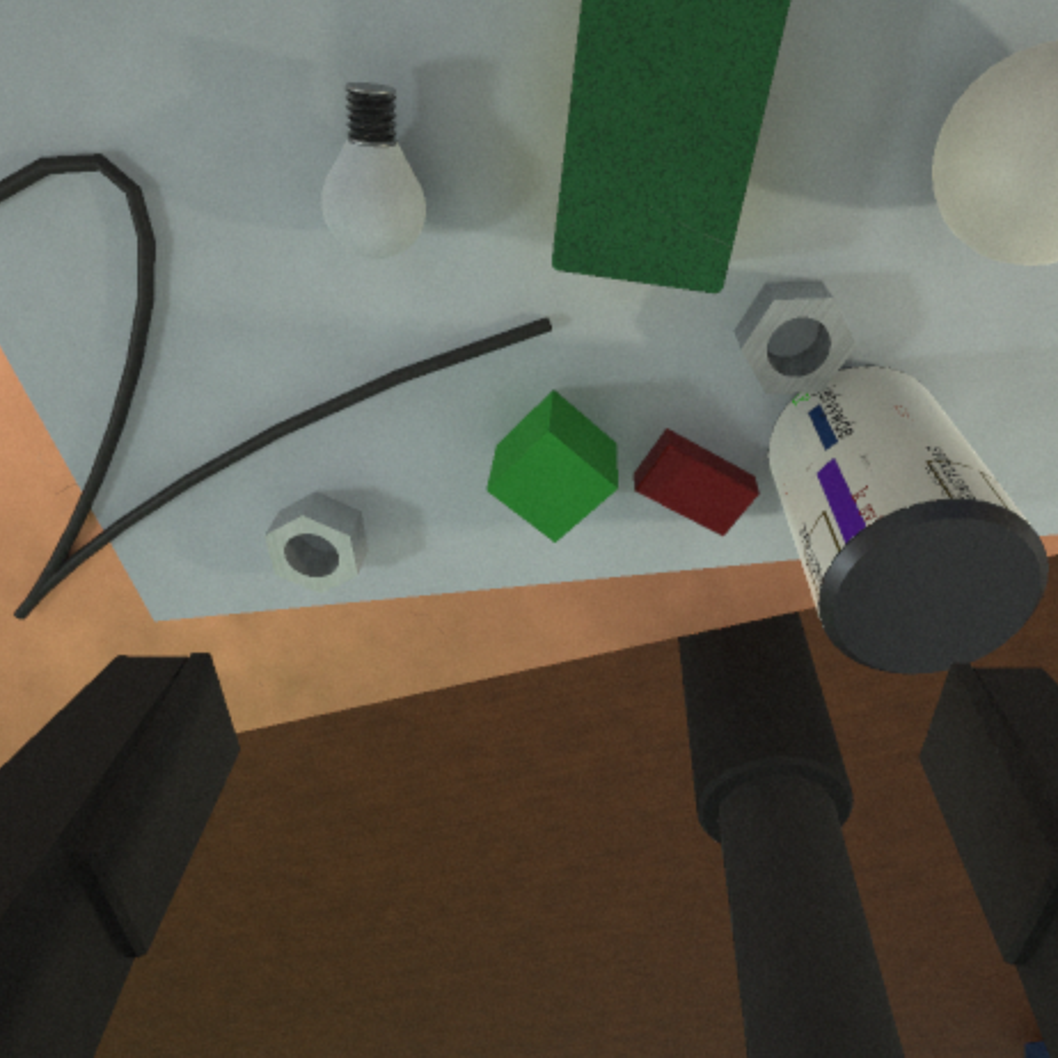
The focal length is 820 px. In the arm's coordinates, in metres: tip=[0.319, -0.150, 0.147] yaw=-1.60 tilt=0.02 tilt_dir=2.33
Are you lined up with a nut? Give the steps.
Nut: pixel (809, 362)
Going straight down, the gripper lands at: (598, 191)
Gap right in the picture ≈ 0.086 m
Gap up in the picture ≈ -0.069 m
Picture right, in the arm's axes = (cos(yaw), sin(yaw)) = (cos(-1.60), sin(-1.60)) = (-0.029, -1.000)
Picture up, in the arm's axes = (-sin(yaw), cos(yaw)) = (1.000, -0.029)
Move = gap right * picture right + gap up * picture up = 0.086 * (-0.029, -1.000) + (-0.069) * (1.000, -0.029) = (-0.071, -0.084) m
Target = tip + move = (0.319, -0.150) + (-0.071, -0.084) = (0.248, -0.234) m
Length of the move = sqrt((-0.071)^2 + (-0.084)^2) = 0.110 m
Lined up (within 0.02 m)? 0.110 >= 0.02, so no
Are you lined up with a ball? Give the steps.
Ball: pixel (1049, 152)
Going straight down, the gripper lands at: (598, 191)
Gap right in the picture ≈ 0.129 m
Gap up in the picture ≈ 0.020 m
Picture right, in the arm's axes = (cos(yaw), sin(yaw)) = (cos(-1.60), sin(-1.60)) = (-0.029, -1.000)
Picture up, in the arm's axes = (-sin(yaw), cos(yaw)) = (1.000, -0.029)
Move = gap right * picture right + gap up * picture up = 0.129 * (-0.029, -1.000) + 0.020 * (1.000, -0.029) = (0.016, -0.130) m
Target = tip + move = (0.319, -0.150) + (0.016, -0.130) = (0.335, -0.280) m
Length of the move = sqrt(0.016^2 + (-0.130)^2) = 0.131 m
Lined up (within 0.02 m)? 0.131 >= 0.02, so no
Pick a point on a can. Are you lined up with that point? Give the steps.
Can: pixel (901, 525)
Going straight down, the gripper lands at: (598, 191)
Gap right in the picture ≈ 0.095 m
Gap up in the picture ≈ -0.080 m
Picture right, in the arm's axes = (cos(yaw), sin(yaw)) = (cos(-1.60), sin(-1.60)) = (-0.029, -1.000)
Picture up, in the arm's axes = (-sin(yaw), cos(yaw)) = (1.000, -0.029)
Move = gap right * picture right + gap up * picture up = 0.095 * (-0.029, -1.000) + (-0.080) * (1.000, -0.029) = (-0.083, -0.093) m
Target = tip + move = (0.319, -0.150) + (-0.083, -0.093) = (0.236, -0.243) m
Length of the move = sqrt((-0.083)^2 + (-0.093)^2) = 0.125 m
Lined up (within 0.02 m)? 0.125 >= 0.02, so no
